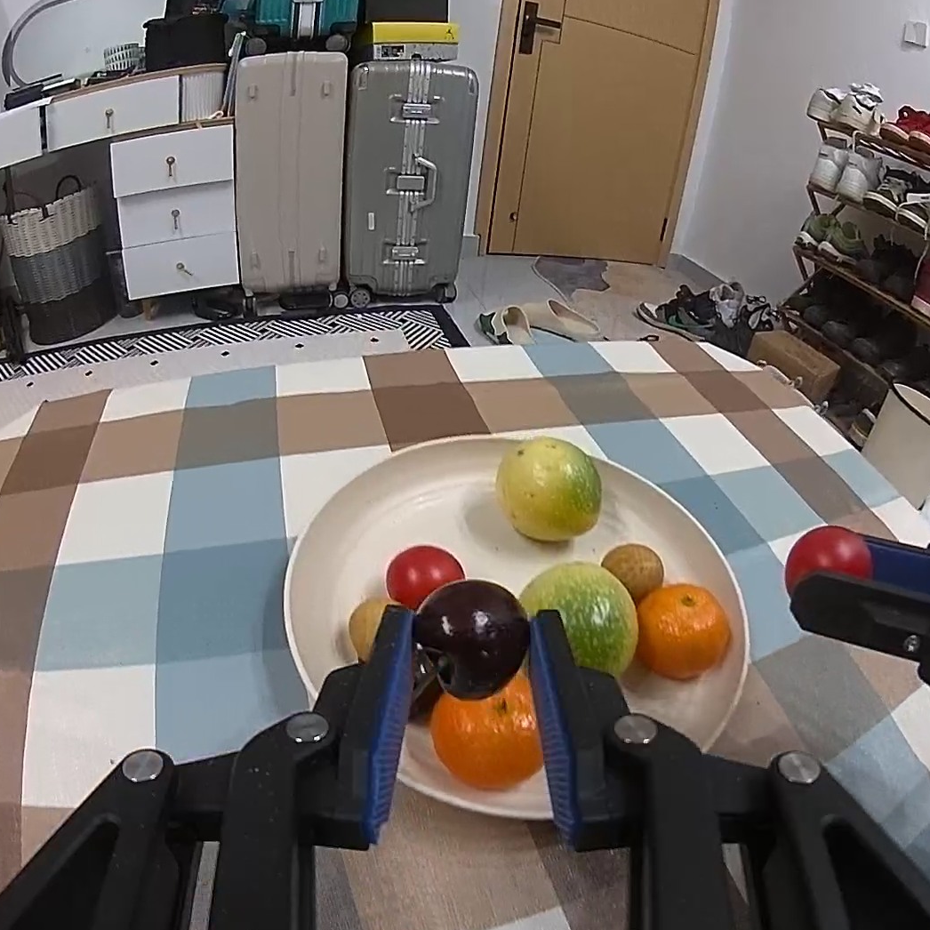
Assuming identical actual sizes, which would cover more pixels: the dark cherry located at [474, 630] or the red tomato-like fruit located at [420, 570]?
(A) the red tomato-like fruit (B) the dark cherry
(B)
If the camera's far clipping plane were pulled steadily inward, which of the dark cherry located at [474, 630] or the red tomato-like fruit located at [420, 570] would get clipped first?
(A) the dark cherry (B) the red tomato-like fruit
(B)
